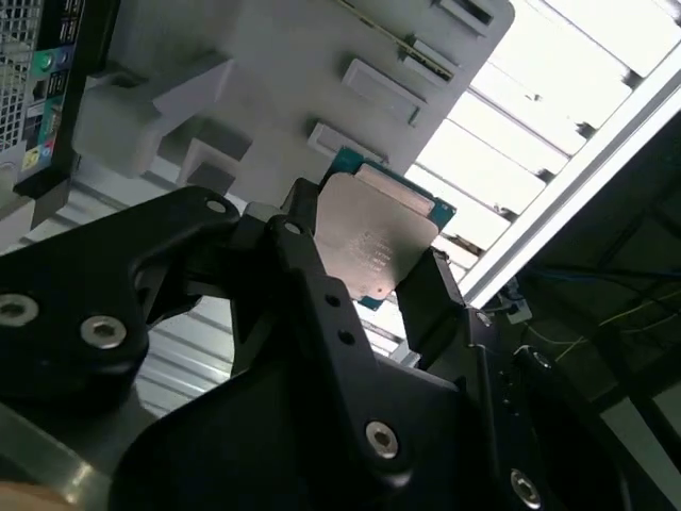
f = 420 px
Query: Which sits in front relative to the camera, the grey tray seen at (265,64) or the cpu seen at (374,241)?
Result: The cpu, I think.
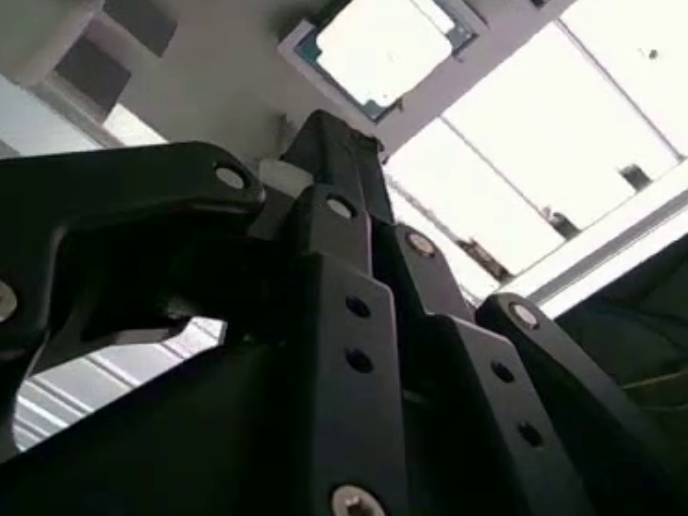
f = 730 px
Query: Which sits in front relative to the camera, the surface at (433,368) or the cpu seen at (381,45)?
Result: The surface at (433,368), I think.
